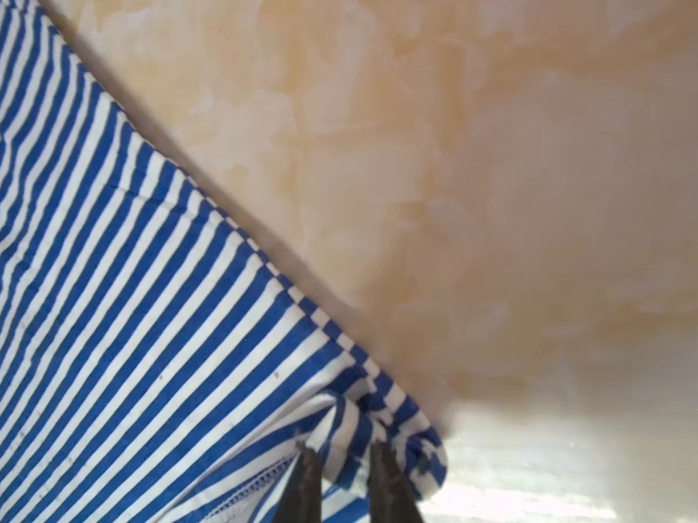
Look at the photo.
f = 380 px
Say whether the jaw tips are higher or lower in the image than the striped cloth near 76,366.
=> In the image, the jaw tips appear lower than the striped cloth near 76,366.
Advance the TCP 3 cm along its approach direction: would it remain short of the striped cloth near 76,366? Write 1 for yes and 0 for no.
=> 1
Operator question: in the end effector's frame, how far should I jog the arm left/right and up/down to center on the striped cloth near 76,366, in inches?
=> Move the gripper 4.5 in left and 1.2 in down.
